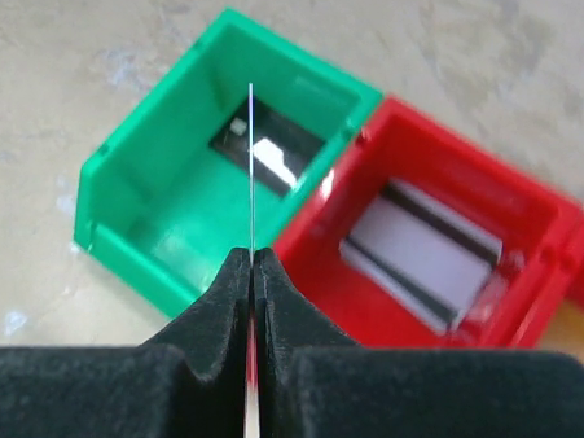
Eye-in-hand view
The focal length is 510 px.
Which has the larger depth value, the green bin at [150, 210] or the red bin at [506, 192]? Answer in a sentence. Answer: Comparing how far the green bin at [150, 210] and the red bin at [506, 192] are from the camera, the farther is the green bin.
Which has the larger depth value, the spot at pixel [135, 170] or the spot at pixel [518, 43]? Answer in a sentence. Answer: Comparing how far the spot at pixel [135, 170] and the spot at pixel [518, 43] are from the camera, the farther is the spot at pixel [518, 43].
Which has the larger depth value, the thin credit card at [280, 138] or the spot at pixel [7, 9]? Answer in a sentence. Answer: Comparing how far the thin credit card at [280, 138] and the spot at pixel [7, 9] are from the camera, the farther is the spot at pixel [7, 9].
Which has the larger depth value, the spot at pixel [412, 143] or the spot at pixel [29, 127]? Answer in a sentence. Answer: Comparing how far the spot at pixel [412, 143] and the spot at pixel [29, 127] are from the camera, the farther is the spot at pixel [29, 127].
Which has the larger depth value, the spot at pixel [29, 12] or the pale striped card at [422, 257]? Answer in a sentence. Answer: Comparing how far the spot at pixel [29, 12] and the pale striped card at [422, 257] are from the camera, the farther is the spot at pixel [29, 12].
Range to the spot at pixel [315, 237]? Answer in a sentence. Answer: The spot at pixel [315, 237] appears at a camera distance of 30.3 centimeters.
